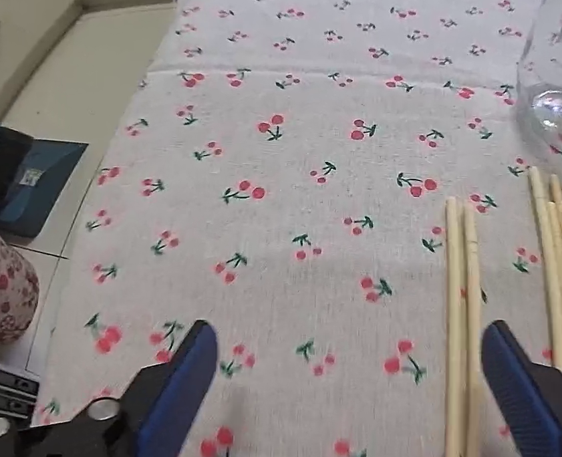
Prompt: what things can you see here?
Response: a printed cloth, thin wooden sticks, a clear object, gripper fingers, and a dark blue item on the floor

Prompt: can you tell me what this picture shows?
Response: a gripper is held over a table covered in a white cloth with red cherries, with some thin wooden sticks lying on the right and a tiled floor off to the left.

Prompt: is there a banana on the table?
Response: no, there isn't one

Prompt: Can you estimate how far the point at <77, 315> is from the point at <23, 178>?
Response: 725 mm

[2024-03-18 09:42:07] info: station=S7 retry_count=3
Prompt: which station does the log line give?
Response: the log line gives station S7.

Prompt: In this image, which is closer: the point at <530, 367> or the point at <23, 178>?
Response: the point at <530, 367>

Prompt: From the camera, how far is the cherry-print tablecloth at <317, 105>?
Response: 215 mm

